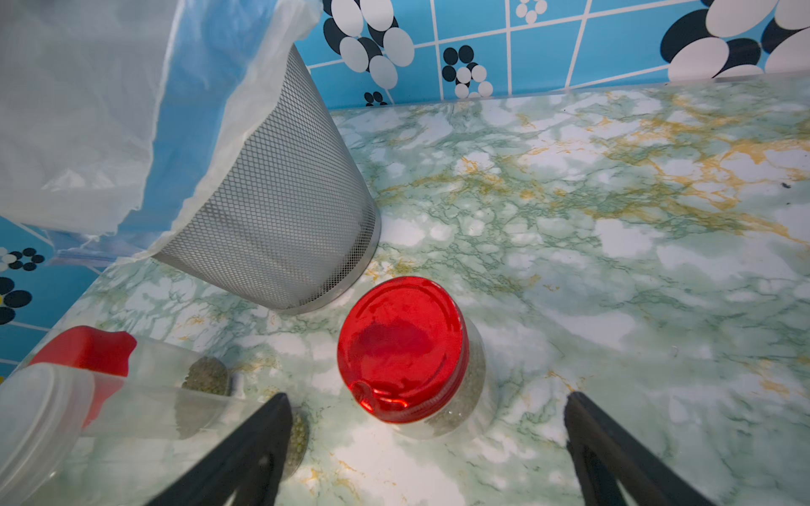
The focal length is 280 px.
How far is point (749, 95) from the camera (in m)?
0.316
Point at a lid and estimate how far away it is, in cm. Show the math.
Pixel: (403, 346)
Edge pixels: (367, 293), (441, 406)
Size in pixels = √((441 − 367)² + (406 − 293)²) = 135 px
True size ≈ 6.1 cm
Depth = focal length × true size ÷ size in pixels = 280 × 6.1 ÷ 135 = 12.7 cm
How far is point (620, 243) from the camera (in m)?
0.269
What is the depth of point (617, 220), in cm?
28.2
